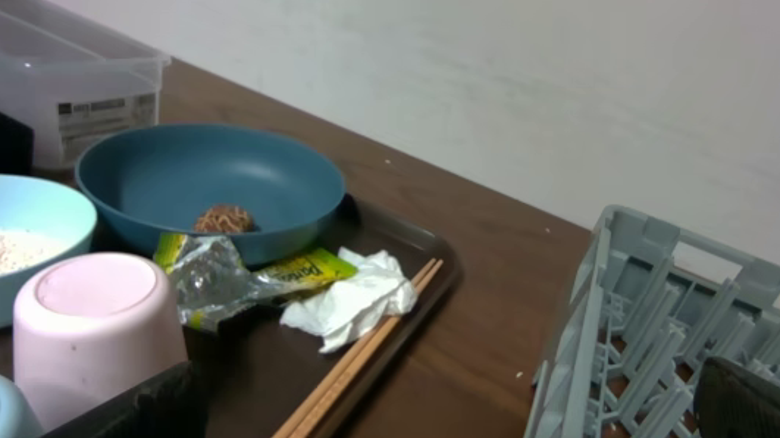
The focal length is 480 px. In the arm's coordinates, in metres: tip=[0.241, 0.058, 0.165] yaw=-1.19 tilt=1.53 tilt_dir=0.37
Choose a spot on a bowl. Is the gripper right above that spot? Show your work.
Bowl: pixel (162, 171)
Where the gripper would land: below the image
Gap right in the image ≈ -0.241 m
Gap up in the image ≈ 0.337 m
Image right, in the arm's axes = (cos(yaw), sin(yaw)) = (cos(-1.19), sin(-1.19)) = (0.372, -0.928)
Image up, in the arm's axes = (-sin(yaw), cos(yaw)) = (0.928, 0.372)
Move = gap right · image right + gap up · image up = -0.241 · (0.372, -0.928) + 0.337 · (0.928, 0.372) = (0.223, 0.349) m
Goal = tip + move = (0.241, 0.058) + (0.223, 0.349) = (0.464, 0.407) m
Length of the move = √(0.223² + 0.349²) = 0.414 m
Lined up (within 0.02 m)? 0.414 ≥ 0.02, so no
